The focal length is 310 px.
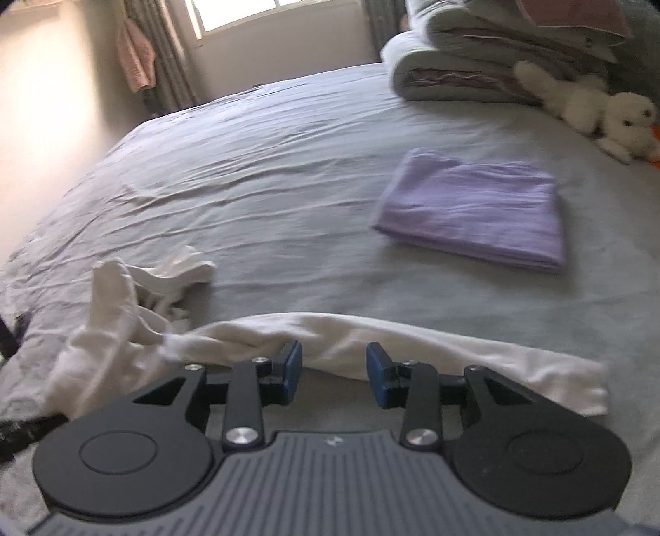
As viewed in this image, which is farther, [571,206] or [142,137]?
[142,137]

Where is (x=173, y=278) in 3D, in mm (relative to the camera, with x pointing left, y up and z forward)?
(156, -5, 274)

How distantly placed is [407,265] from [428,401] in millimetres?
199

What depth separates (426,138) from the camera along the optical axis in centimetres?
44.3

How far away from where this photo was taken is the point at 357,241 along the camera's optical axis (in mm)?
300

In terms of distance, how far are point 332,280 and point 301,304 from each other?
1.37 inches

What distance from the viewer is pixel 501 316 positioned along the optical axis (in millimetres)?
204

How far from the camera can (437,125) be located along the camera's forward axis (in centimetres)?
47.7

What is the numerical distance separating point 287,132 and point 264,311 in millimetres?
471

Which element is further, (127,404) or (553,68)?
(553,68)

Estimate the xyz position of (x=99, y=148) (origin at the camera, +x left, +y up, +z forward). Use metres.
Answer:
(1.737, 0.932, 1.656)

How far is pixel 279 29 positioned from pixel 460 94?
6.758 ft

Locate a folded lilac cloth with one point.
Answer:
(474,206)

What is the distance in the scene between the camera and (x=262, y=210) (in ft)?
1.25

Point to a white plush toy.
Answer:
(611, 116)

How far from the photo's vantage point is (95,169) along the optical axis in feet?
3.33

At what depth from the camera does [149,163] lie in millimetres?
739

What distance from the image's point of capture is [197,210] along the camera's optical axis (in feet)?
1.40

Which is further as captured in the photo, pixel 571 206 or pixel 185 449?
pixel 571 206
